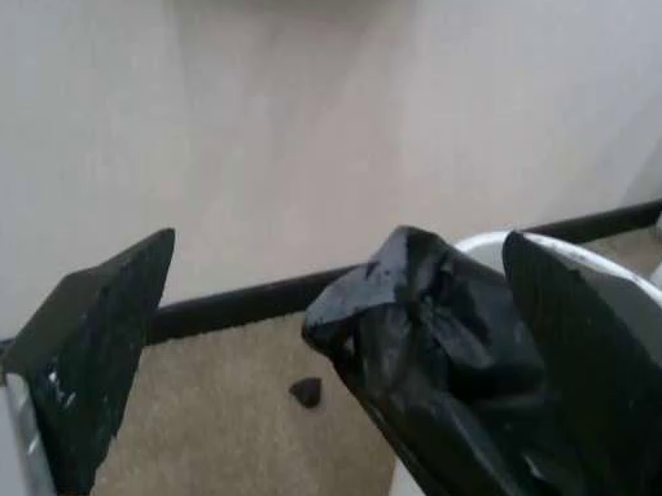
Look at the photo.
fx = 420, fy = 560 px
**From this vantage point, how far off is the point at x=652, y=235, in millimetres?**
Its depth is about 1013 millimetres.

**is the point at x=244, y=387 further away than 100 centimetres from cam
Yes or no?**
No

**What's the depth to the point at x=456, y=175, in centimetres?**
Somewhere near 71.8 centimetres.

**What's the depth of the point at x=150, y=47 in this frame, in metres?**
0.437 metres, roughly.

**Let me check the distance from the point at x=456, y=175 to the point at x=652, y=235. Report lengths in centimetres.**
approx 61.2 centimetres

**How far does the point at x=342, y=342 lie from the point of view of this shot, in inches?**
About 14.2 inches from the camera.

